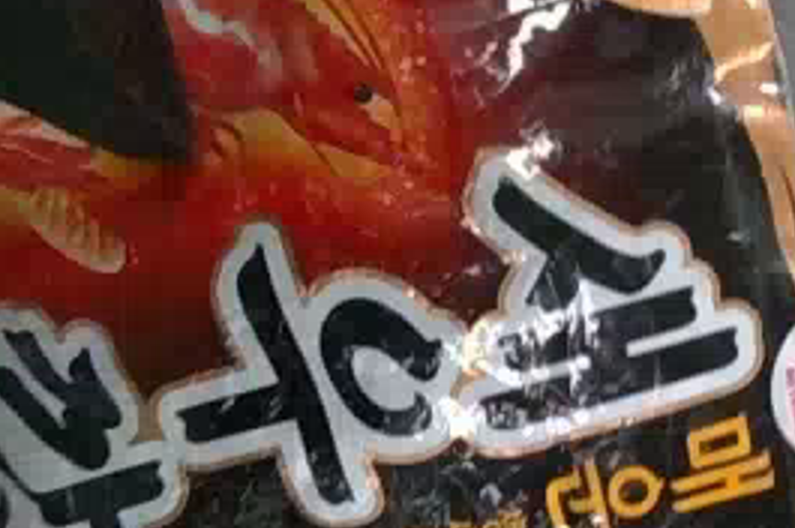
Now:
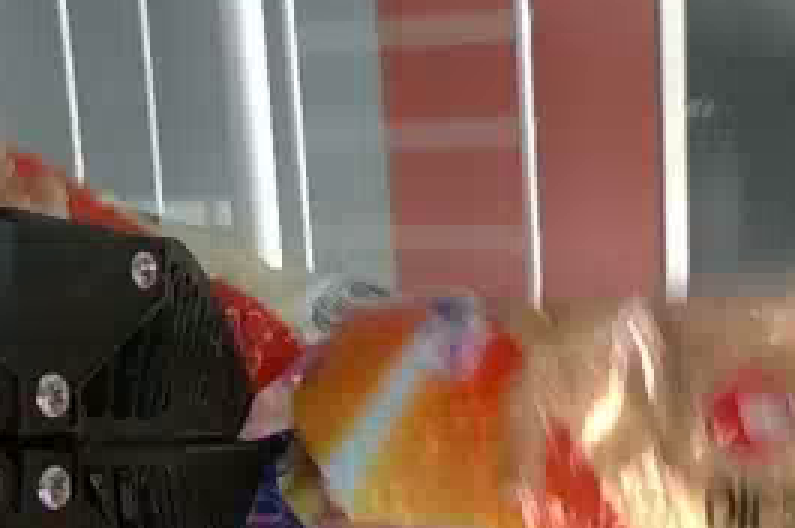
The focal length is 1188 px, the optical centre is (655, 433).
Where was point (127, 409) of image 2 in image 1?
moved
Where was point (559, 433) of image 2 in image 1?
moved
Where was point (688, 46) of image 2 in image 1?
hidden
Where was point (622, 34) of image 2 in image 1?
hidden
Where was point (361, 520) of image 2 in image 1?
moved
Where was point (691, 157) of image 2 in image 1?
hidden
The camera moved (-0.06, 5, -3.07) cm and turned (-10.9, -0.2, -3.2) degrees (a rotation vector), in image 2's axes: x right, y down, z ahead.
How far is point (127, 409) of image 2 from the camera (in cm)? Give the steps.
Match in image 1: it moved, so can't triangulate
Depth ~ 14.7 cm
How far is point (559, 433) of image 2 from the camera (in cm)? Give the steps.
Match in image 1: it moved, so can't triangulate
Depth ~ 17.5 cm
